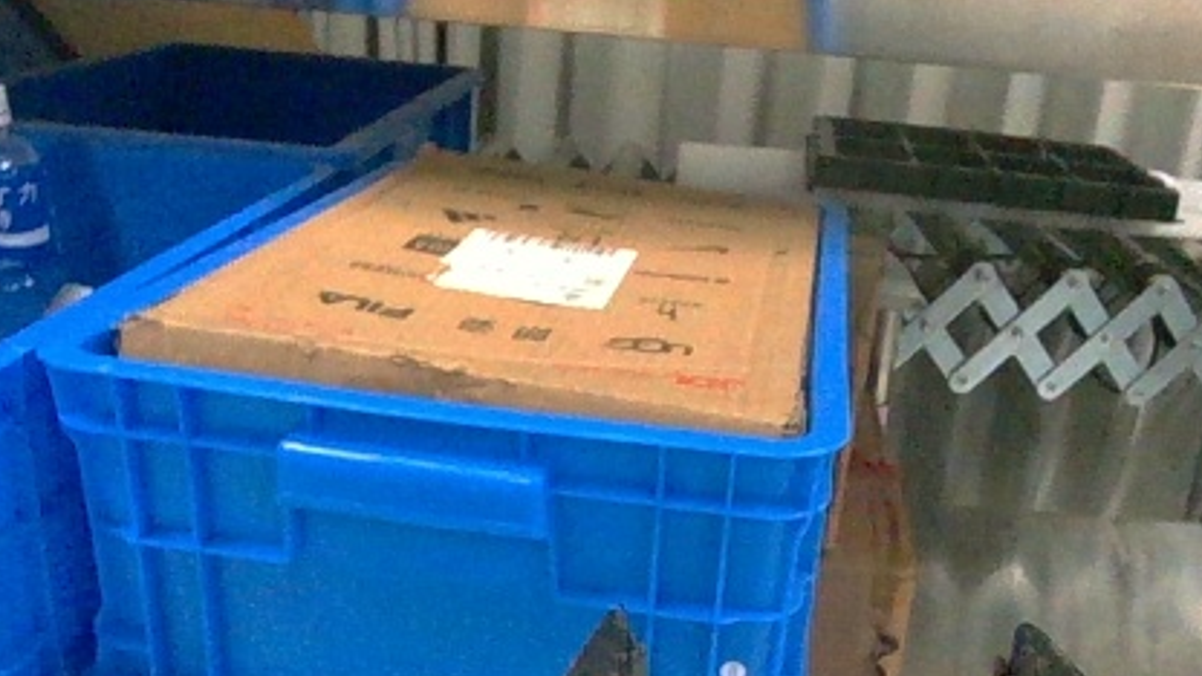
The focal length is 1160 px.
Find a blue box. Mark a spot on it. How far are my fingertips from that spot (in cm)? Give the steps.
Where the fingertips would meet: at (812, 658), depth ≈ 10.1 cm
Blue box: at (325, 553), depth ≈ 46.5 cm
Ahead = object depth − fingertip depth = 46.5 − 10.1 = 36.4 cm
Right of the fingertips ≈ -16.3 cm
Down from the fingertips ≈ 4.0 cm
Straight-line distance = √(ahead² + right² + down²) = √(36.4² + (-16.3)² + 4.0²) = 40.1 cm
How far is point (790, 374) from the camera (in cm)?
52.4
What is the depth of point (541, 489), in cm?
43.1
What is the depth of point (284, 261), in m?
0.588
